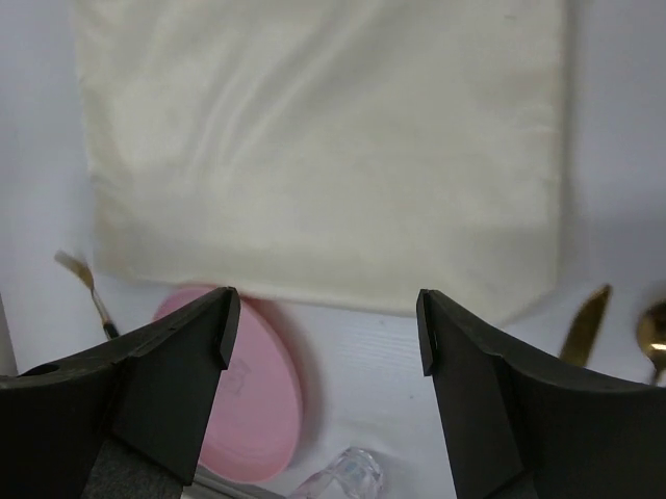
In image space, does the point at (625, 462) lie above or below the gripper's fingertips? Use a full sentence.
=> In the 2D image, the point at (625, 462) is below the gripper's fingertips.
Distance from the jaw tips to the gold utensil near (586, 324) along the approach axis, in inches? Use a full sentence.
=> The gold utensil near (586, 324) lies ahead of the gripper tips, along the gripper axis, by 1.7in.
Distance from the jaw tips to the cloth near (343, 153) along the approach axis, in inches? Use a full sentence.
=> The cloth near (343, 153) lies ahead of the gripper tips, along the gripper axis, by 6.6in.
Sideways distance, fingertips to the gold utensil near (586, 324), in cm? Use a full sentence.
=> The lateral offset of the gold utensil near (586, 324) from the gripper fingertips is 15.5cm right.
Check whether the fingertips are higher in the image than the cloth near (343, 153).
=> No.
